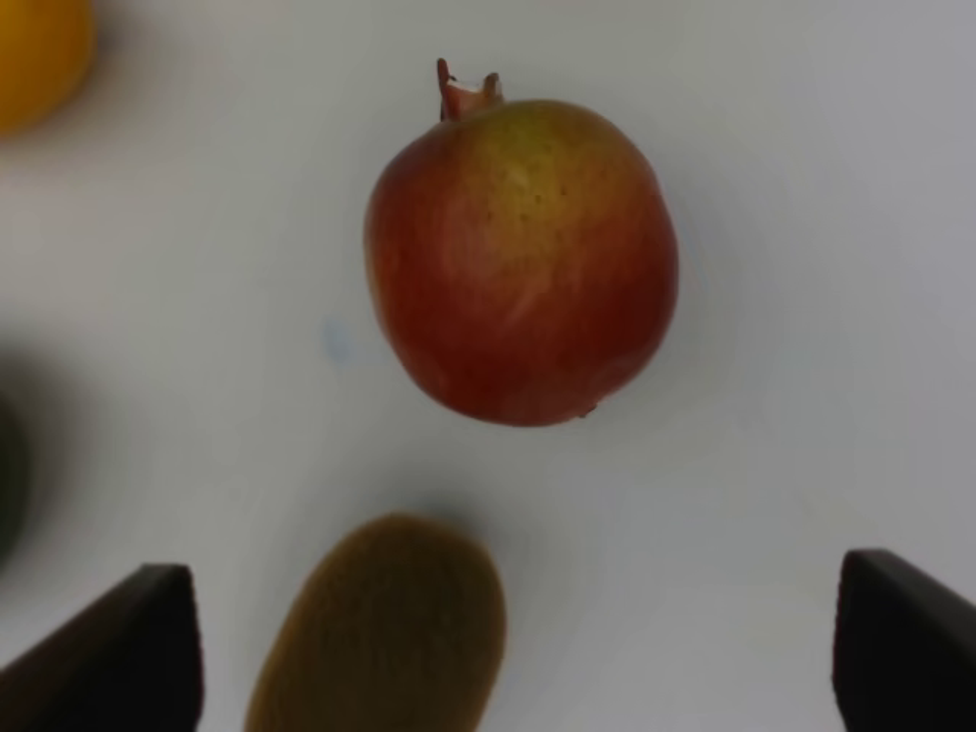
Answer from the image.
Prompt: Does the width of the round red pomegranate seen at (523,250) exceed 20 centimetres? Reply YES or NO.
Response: NO

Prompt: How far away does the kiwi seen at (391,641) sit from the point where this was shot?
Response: 22.9 centimetres

